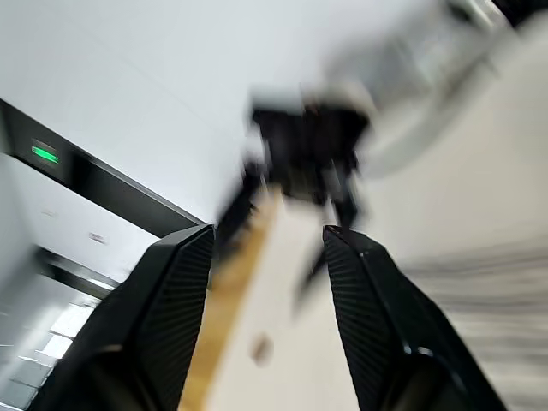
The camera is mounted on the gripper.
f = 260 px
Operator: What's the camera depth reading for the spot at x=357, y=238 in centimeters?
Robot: 8.0 cm
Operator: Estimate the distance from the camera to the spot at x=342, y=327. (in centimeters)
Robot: 8.1 cm
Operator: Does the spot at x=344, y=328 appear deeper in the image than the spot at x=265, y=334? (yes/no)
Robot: No
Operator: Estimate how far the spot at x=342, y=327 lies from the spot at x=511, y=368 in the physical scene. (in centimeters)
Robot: 19.4 cm
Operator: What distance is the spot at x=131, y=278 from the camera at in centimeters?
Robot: 6.3 cm
